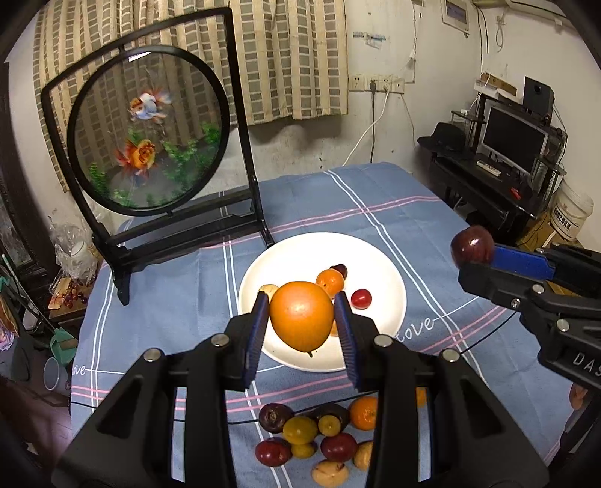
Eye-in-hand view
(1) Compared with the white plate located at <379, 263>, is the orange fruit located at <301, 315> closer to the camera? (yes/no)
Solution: Yes.
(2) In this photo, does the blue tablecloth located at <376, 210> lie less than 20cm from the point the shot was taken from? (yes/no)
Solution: No.
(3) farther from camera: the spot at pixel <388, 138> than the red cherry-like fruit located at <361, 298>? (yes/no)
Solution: Yes.
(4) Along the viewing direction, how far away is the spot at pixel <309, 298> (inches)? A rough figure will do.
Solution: I'd say 4in.
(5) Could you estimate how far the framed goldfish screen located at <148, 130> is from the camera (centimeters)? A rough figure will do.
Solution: Somewhere near 28cm.
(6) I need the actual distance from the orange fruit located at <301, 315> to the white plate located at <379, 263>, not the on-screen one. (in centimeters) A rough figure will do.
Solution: Best guess: 31cm.
